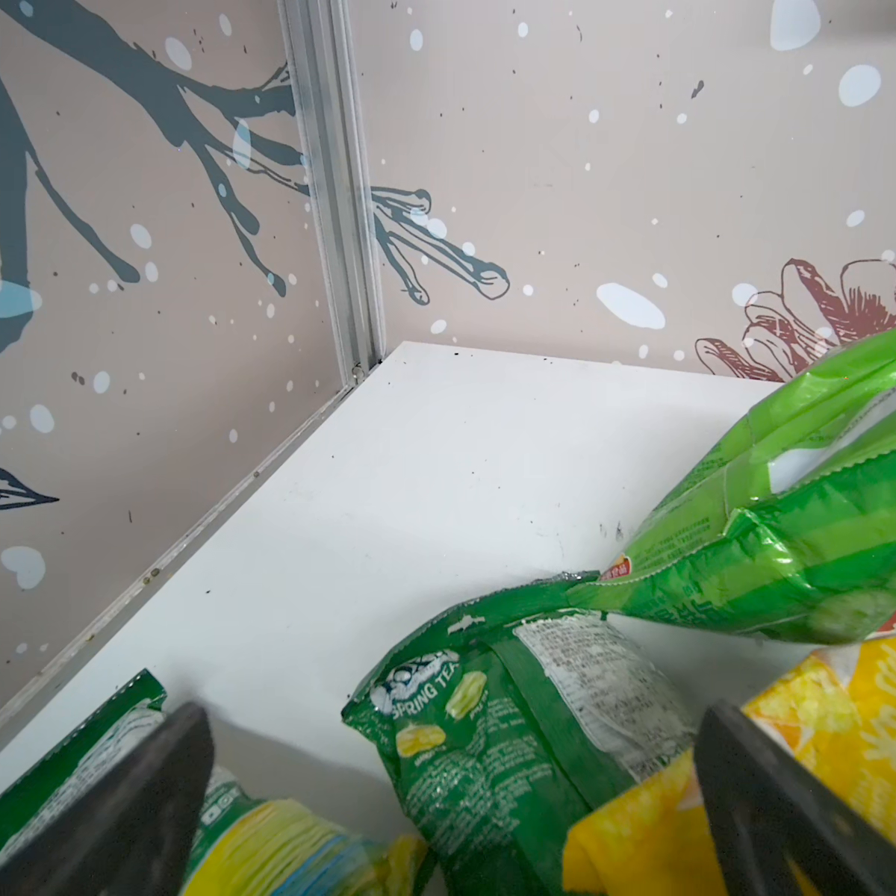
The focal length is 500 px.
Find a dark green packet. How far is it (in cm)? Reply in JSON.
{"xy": [513, 746], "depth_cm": 15.9}
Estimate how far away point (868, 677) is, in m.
0.118
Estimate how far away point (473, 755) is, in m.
0.160
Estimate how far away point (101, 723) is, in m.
0.184
